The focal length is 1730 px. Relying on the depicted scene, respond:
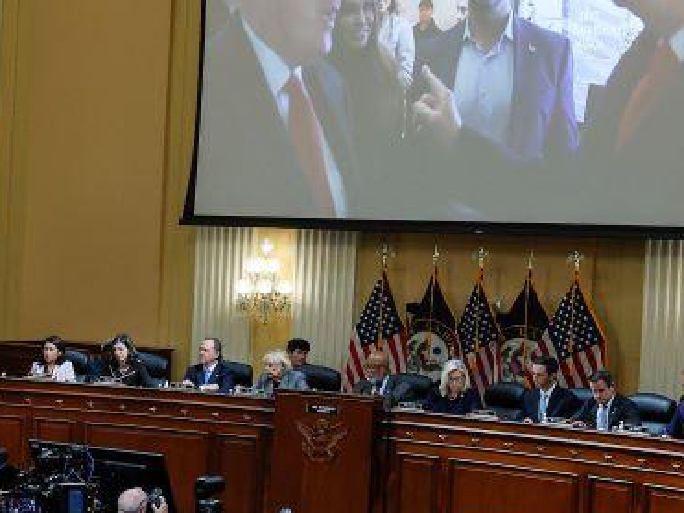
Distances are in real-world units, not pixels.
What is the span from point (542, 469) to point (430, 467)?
84 cm

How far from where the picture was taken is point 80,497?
620 cm

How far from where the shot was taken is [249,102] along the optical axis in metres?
15.5

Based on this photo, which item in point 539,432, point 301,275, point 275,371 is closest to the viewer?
point 539,432

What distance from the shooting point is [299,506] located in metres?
11.9

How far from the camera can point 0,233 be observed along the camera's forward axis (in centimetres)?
1728

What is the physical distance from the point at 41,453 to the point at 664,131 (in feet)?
21.7

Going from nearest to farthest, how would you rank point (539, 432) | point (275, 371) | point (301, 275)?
point (539, 432), point (275, 371), point (301, 275)

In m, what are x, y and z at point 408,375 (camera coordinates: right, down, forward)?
(0.50, 0.89, 13.12)

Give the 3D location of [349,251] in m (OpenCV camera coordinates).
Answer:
(0.06, -0.04, 15.23)

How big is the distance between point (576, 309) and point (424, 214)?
1507 mm

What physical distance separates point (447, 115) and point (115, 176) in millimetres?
3819

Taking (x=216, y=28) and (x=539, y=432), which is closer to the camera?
(x=539, y=432)

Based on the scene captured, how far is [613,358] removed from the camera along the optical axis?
1402 cm

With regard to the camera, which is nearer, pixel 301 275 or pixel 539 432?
pixel 539 432

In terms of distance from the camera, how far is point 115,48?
54.8 feet

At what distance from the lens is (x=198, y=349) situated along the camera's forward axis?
630 inches

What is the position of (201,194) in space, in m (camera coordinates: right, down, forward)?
(-1.28, -0.57, 15.82)

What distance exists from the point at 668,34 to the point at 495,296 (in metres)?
2.64

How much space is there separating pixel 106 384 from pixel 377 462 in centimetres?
252

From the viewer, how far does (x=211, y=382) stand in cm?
1375

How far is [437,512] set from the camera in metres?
11.4
